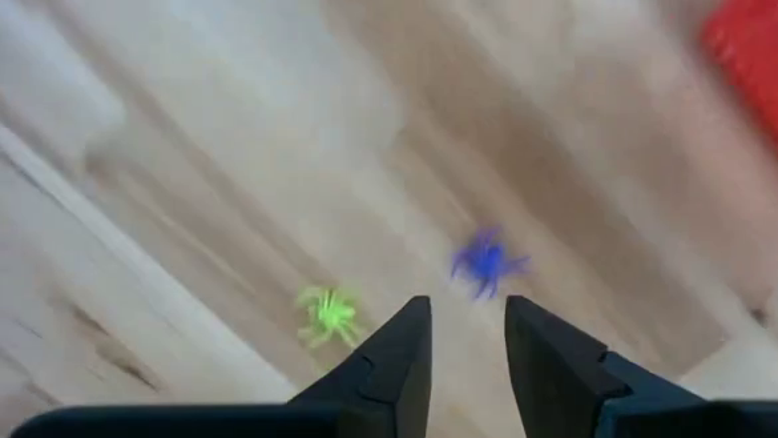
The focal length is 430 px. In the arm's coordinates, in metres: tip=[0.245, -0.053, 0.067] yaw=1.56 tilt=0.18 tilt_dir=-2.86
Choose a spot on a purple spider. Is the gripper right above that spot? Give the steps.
Purple spider: at (486, 261)
Where the gripper would land: (467, 248)
Offset right in the image ~ 0.008 m
Offset up in the image ~ -0.006 m
Image right, in the arm's axes = (cos(yaw), sin(yaw)) = (cos(1.56), sin(1.56)) = (0.011, 1.000)
Image up, in the arm's axes = (-sin(yaw), cos(yaw)) = (-1.000, 0.011)
Move = offset right * image right + offset up * image up = 0.008 * (0.011, 1.000) + (-0.006) * (-1.000, 0.011) = (0.006, 0.008) m
Target = tip + move = (0.245, -0.053) + (0.006, 0.008) = (0.251, -0.045) m
Distance to move = sqrt(0.006**2 + 0.008**2) = 0.010 m
Lined up (within 0.02 m)? 0.010 < 0.02, so yes
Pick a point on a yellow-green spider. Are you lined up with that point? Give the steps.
Yellow-green spider: at (326, 316)
Where the gripper would land: (467, 248)
Offset right in the image ~ -0.064 m
Offset up in the image ~ -0.033 m
Image right, in the arm's axes = (cos(yaw), sin(yaw)) = (cos(1.56), sin(1.56)) = (0.011, 1.000)
Image up, in the arm's axes = (-sin(yaw), cos(yaw)) = (-1.000, 0.011)
Move = offset right * image right + offset up * image up = -0.064 * (0.011, 1.000) + (-0.033) * (-1.000, 0.011) = (0.032, -0.064) m
Target = tip + move = (0.245, -0.053) + (0.032, -0.064) = (0.277, -0.117) m
Distance to move = sqrt(0.032**2 + (-0.064)**2) = 0.072 m
Lined up (within 0.02 m)? 0.072 >= 0.02, so no
